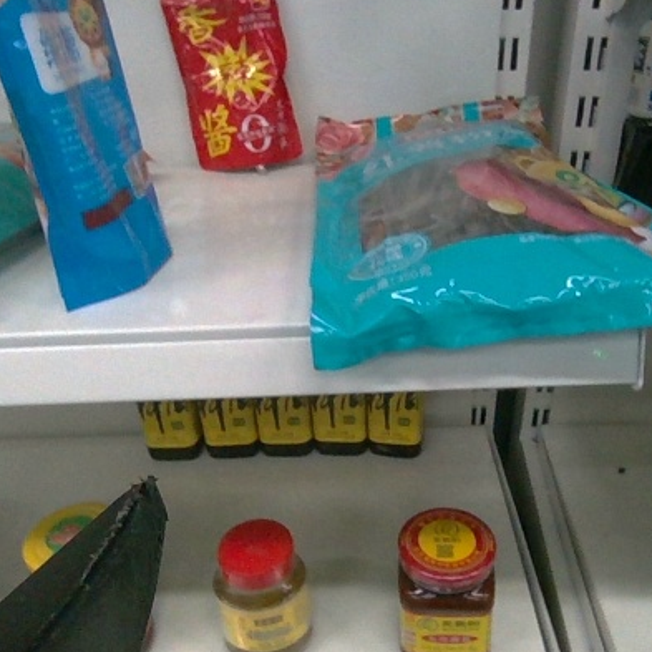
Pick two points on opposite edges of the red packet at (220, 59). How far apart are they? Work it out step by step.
True size ≈ 9.0 cm
Endpoints: (180, 69), (283, 45)
Size in the image = √((283 - 180)² + (69 - 45)²) = 106 px
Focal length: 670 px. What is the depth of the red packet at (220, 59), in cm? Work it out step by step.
Distance = focal length · true size / size in the image = 670 · 9.0 / 106 = 56.9 cm
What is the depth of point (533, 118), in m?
0.578
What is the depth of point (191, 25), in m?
0.548
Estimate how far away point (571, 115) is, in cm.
61.5
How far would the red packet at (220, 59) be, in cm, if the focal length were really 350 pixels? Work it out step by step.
Distance = focal length · true size / size in the image = 350 · 9.0 / 106 = 29.7 cm
